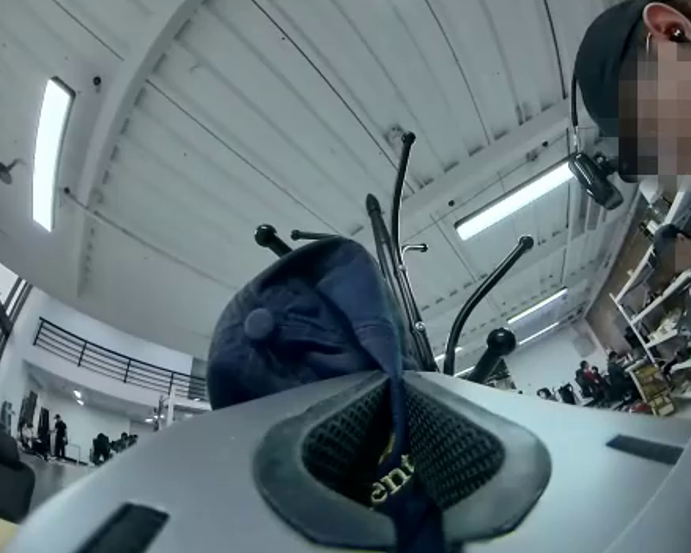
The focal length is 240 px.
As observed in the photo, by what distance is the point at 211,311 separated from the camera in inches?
109.68

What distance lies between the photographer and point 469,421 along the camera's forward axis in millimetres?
65

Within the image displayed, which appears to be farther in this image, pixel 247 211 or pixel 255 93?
pixel 247 211

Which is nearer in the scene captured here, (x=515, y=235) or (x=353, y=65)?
(x=353, y=65)

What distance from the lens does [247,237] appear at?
202.3 centimetres

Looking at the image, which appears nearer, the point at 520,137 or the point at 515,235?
the point at 520,137

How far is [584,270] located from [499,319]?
205.4cm

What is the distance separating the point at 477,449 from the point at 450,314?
12.411 feet

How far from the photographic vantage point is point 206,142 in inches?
53.58

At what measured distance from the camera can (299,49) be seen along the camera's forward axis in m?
0.991

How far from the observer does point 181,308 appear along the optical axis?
2.692 metres

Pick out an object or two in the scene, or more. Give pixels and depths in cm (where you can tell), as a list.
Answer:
- cap (303, 331): 13.0 cm
- coat rack (397, 207)

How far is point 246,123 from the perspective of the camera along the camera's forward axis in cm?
130.2

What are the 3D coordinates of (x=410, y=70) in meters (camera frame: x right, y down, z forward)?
(0.335, -1.225, 1.089)

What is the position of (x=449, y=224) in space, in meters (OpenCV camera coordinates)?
(1.005, -0.506, 2.142)

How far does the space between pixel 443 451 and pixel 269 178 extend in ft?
5.961

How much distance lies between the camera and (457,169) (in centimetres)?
160.3

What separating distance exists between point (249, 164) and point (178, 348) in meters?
3.068
